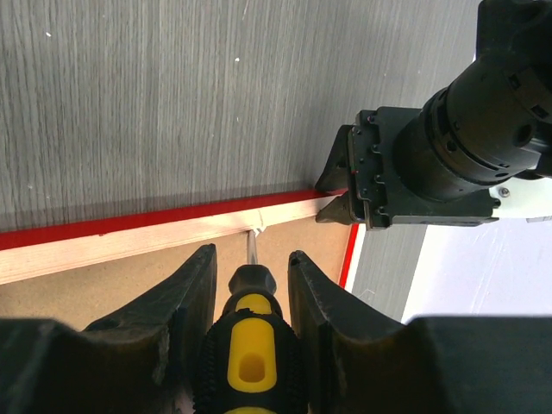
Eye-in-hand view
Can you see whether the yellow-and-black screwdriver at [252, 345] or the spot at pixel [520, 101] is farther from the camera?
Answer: spot at pixel [520, 101]
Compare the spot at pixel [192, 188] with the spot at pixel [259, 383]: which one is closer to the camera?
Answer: spot at pixel [259, 383]
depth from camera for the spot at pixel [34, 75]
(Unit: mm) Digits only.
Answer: 156
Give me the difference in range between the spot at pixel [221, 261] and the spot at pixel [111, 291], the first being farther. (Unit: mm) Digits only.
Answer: 57
